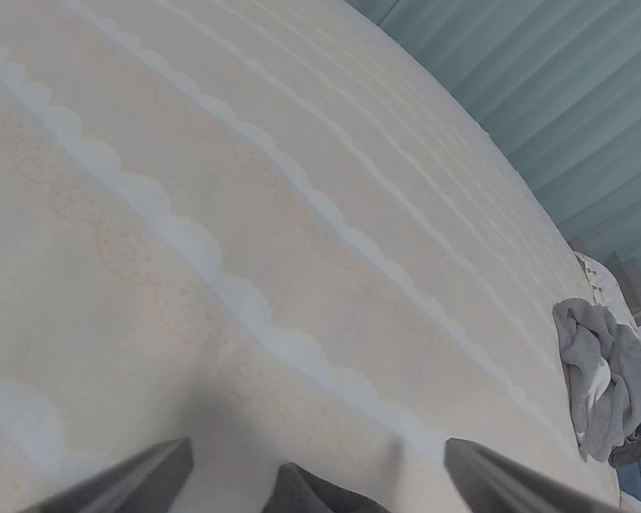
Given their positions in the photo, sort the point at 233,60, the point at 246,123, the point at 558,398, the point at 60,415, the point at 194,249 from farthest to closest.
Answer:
the point at 558,398 > the point at 233,60 > the point at 246,123 > the point at 194,249 > the point at 60,415

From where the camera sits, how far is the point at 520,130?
1.07 meters

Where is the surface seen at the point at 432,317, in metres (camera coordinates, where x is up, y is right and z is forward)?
(-0.035, 0.066, 0.168)

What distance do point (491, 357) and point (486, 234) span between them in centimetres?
16.6

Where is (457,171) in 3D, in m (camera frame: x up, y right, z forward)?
(0.113, 0.175, 0.366)

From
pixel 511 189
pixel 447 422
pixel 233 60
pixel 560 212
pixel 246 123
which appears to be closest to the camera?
pixel 447 422

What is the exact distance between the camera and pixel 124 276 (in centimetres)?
8.6

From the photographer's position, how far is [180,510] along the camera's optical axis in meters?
0.06

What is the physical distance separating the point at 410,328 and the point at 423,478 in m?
0.07

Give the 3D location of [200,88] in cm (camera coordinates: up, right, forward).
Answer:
(10.0, -6.9, 16.0)

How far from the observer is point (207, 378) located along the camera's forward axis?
0.278 ft

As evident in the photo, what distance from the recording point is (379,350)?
13.1 centimetres

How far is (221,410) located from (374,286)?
0.317 feet

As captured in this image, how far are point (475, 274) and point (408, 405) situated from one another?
0.507ft

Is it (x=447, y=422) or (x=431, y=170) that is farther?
(x=431, y=170)

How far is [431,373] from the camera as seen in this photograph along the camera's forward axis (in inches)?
5.64

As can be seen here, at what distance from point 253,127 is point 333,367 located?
0.14 metres

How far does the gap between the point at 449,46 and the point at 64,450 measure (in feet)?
4.74

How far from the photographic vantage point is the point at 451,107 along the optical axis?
71.7 centimetres

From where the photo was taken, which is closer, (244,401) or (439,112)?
(244,401)

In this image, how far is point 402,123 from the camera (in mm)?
335

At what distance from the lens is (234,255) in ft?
0.38

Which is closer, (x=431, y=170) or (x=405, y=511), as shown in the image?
(x=405, y=511)
